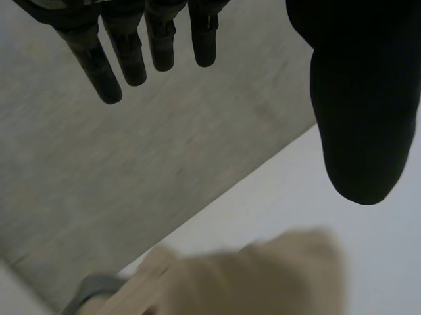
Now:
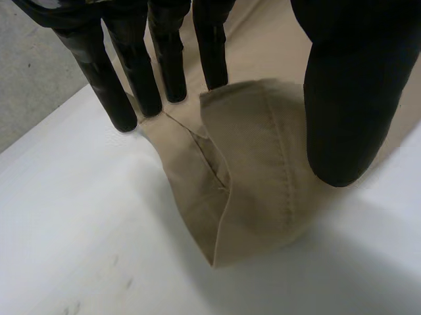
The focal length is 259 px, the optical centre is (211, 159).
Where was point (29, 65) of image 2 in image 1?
[179, 171]
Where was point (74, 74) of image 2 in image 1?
[217, 180]
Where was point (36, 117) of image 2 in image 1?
[173, 223]
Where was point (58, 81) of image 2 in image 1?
[201, 187]
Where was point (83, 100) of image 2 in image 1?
[234, 213]
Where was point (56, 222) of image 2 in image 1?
out of view
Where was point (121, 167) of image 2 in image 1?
out of view
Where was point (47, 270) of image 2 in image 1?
out of view
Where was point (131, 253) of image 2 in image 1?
out of view
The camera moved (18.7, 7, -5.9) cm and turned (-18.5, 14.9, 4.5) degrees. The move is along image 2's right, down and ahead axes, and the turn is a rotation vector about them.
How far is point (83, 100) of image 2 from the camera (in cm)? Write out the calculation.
Same point in image 1: (234, 213)
Lens distortion: small
Corrected for the turn = (234, 213) rotated by (18.5, -14.9, -4.5) degrees = (167, 129)
Shift in x = 167 - 83 = 84 px
Pixels from centre = 167 - 211 = -44 px
Depth = (focal length * move right - pixels from centre * move ahead) / shift = (259 * 18.7 - (-44) * (-5.9)) / 84 = (4843.3 - 259.6) / 84 = 4583.7 / 84 = 54.6 cm
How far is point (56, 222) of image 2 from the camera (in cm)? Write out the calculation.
Same point in image 1: out of view, so can't triangulate
Estimated depth ~ 23.9 cm
